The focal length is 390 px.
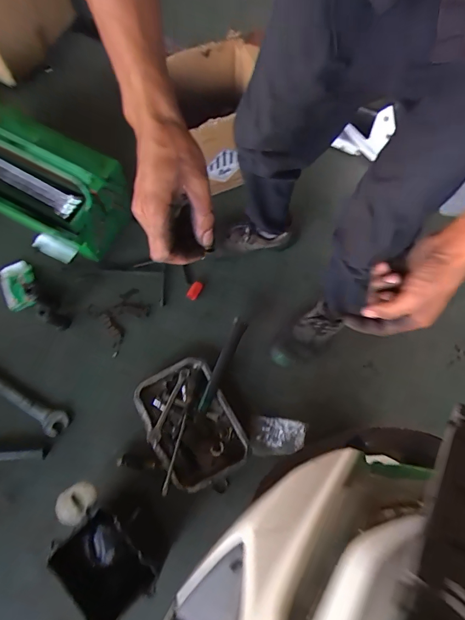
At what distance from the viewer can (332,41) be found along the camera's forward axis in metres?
0.52

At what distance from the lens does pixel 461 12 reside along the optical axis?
410 mm

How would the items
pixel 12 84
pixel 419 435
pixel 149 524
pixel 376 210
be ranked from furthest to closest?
pixel 12 84
pixel 149 524
pixel 419 435
pixel 376 210

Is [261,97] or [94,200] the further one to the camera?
[94,200]

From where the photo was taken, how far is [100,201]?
988mm

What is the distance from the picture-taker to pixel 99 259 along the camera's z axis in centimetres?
111.3

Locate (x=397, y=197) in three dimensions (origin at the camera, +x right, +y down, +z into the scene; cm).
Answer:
(23.1, -15.8, 54.7)

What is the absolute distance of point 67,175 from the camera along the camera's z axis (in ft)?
3.22

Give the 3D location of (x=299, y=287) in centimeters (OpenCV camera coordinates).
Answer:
(19.5, -6.5, 113.4)

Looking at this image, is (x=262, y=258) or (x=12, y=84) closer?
(x=262, y=258)

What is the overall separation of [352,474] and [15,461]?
85.3 cm

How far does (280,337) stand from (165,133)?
0.79m

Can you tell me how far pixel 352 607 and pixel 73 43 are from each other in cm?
167.6

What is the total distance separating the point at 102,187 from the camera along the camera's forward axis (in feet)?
3.13

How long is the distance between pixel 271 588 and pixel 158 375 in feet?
2.40

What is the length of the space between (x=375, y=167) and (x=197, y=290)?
0.65 meters

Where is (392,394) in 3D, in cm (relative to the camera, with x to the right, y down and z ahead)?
(42.5, 22.5, 103.3)

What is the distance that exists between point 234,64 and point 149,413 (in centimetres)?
93.4

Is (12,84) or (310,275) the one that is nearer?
(310,275)

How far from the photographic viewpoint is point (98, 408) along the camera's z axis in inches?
39.90

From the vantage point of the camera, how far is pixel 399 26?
0.48 m

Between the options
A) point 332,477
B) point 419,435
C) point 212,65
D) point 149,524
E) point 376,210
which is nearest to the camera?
point 332,477

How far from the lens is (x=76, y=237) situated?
37.68 inches
